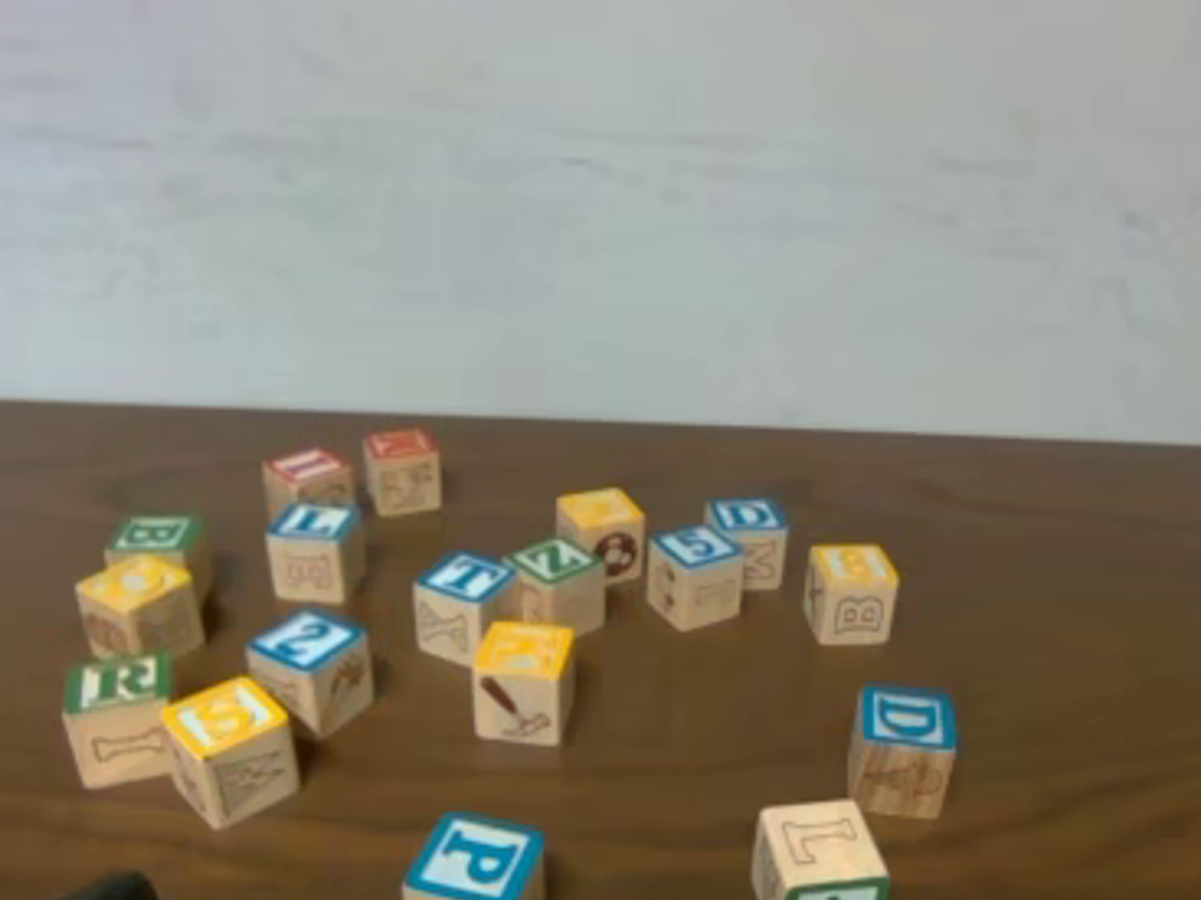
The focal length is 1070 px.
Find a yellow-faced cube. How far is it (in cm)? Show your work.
Location: (230, 724)
Opposite edges: (207, 693), (257, 810)
Size in the image = √((257 - 207)² + (810 - 693)²) = 127 px
Physical size ≈ 4.0 cm
Depth = focal length × physical size / size in the image = 1070 × 4.0 / 127 = 33.7 cm
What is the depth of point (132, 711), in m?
0.329
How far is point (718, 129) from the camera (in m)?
0.548
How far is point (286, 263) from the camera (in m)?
0.569
